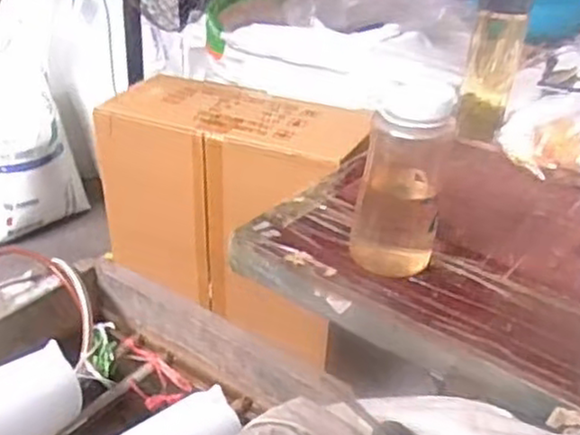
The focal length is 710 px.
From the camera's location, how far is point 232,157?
1.074 m

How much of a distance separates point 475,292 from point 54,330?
58.1cm

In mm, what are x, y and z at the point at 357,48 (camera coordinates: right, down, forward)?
(121, -302, 1357)

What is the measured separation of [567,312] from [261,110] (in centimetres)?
58.2

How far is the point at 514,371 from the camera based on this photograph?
0.667 m

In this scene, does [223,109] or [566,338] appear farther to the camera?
[223,109]

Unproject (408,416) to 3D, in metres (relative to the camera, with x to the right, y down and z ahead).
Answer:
(0.113, 0.190, 0.661)

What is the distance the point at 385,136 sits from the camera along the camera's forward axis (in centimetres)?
74.7

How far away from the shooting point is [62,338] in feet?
3.203

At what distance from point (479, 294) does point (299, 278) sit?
191 mm

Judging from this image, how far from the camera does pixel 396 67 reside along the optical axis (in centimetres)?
133.6

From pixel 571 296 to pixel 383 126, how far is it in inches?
10.90

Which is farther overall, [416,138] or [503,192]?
[503,192]

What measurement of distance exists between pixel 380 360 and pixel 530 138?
0.387 metres

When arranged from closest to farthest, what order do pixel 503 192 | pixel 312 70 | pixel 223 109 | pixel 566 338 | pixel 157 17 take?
pixel 566 338 → pixel 503 192 → pixel 223 109 → pixel 312 70 → pixel 157 17

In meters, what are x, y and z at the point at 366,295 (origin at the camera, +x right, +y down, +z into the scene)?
(0.079, 0.083, 0.736)

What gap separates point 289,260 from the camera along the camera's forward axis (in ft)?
2.559

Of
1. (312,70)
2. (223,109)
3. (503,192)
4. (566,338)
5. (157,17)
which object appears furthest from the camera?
(157,17)

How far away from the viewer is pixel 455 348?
692mm

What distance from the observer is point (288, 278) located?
783 millimetres

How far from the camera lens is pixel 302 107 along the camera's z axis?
1.157m

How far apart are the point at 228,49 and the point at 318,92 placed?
0.591 ft

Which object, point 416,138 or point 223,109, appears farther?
point 223,109
